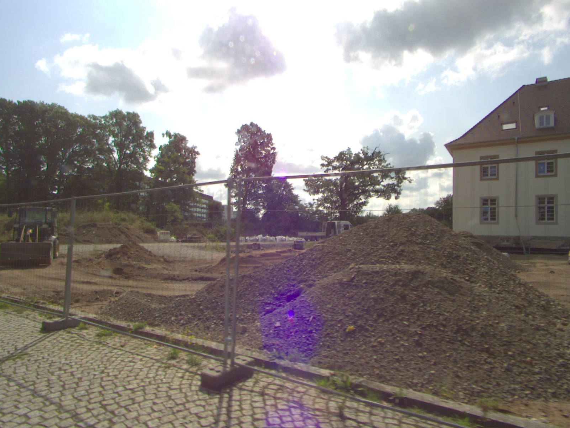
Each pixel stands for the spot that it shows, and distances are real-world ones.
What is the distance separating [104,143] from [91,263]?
69.8 m

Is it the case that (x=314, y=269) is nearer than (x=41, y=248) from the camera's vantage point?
Yes

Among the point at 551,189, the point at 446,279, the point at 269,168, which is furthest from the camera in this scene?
the point at 269,168

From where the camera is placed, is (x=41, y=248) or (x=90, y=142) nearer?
(x=41, y=248)

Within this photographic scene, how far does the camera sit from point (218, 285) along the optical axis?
38.5ft

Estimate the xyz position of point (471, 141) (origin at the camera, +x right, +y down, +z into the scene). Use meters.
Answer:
(17.57, -6.53, 33.21)

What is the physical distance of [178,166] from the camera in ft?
227

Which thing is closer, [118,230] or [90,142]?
[118,230]

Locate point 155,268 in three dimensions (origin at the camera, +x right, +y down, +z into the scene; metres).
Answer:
(-5.93, 2.42, 16.01)

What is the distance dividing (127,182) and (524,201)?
221 feet

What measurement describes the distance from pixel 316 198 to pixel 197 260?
46.2m

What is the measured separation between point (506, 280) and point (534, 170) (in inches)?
1211

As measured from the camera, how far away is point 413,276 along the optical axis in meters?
5.43

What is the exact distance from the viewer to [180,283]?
39.6ft

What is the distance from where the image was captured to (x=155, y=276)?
13.3 meters

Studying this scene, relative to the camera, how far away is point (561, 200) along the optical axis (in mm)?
29886

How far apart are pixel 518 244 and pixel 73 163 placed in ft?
266

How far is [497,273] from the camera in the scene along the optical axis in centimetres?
660

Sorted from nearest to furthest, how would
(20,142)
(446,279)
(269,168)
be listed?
1. (446,279)
2. (269,168)
3. (20,142)

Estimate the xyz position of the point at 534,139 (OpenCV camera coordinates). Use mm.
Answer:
(21712, -6219, 30705)

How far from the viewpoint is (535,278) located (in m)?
15.3

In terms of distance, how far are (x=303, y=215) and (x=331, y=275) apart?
53874mm

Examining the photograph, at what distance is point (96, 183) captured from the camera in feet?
247
